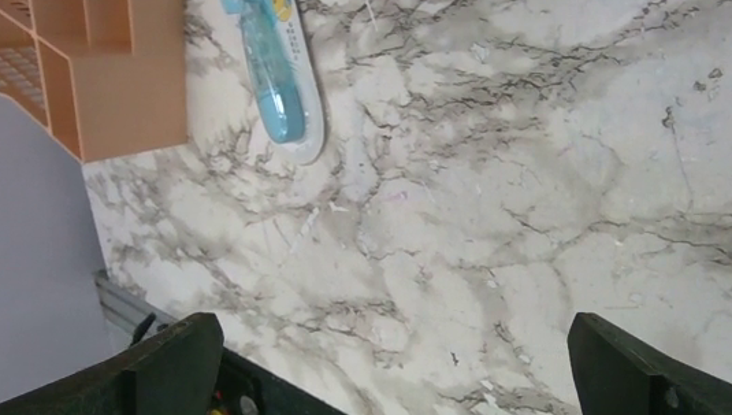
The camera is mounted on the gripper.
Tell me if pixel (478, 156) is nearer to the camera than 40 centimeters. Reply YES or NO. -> YES
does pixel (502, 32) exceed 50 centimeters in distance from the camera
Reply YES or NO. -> NO
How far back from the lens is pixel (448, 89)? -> 31.6 centimeters
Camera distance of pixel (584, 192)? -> 27.1 centimeters
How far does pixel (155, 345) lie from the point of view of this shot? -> 11.7 centimeters
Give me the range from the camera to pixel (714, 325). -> 24.0 centimeters
